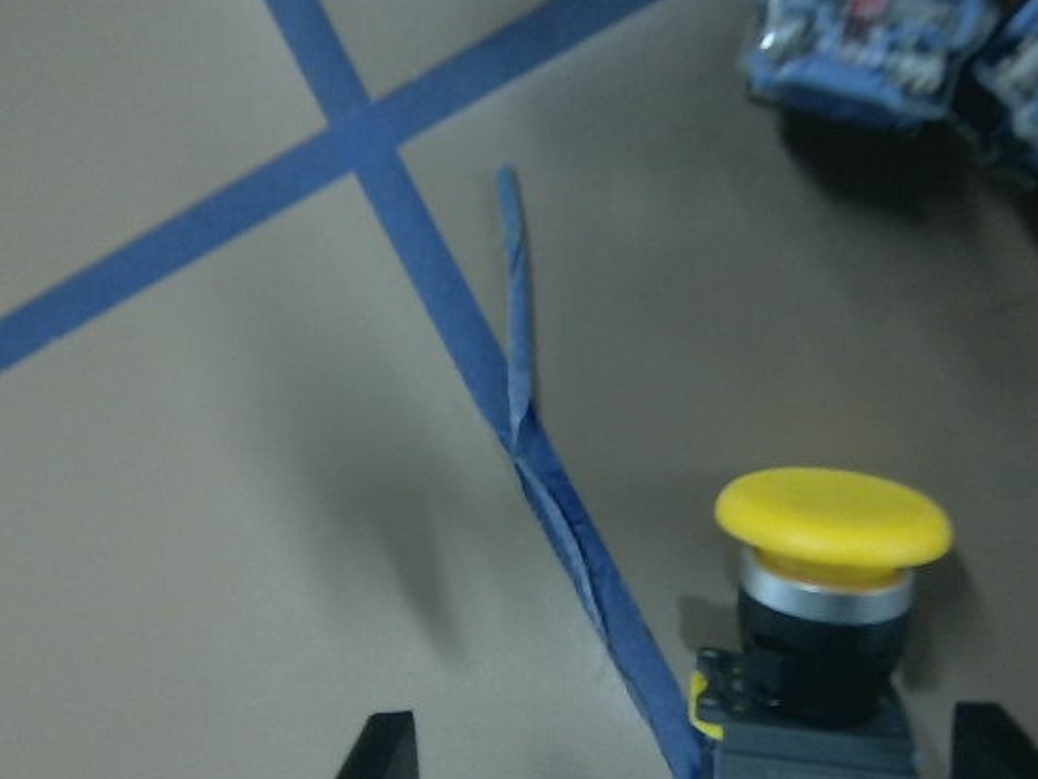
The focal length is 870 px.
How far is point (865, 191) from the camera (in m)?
0.165
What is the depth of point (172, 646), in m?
0.194
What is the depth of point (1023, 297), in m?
0.164
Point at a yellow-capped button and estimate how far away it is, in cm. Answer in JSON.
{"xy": [820, 523], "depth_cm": 14.2}
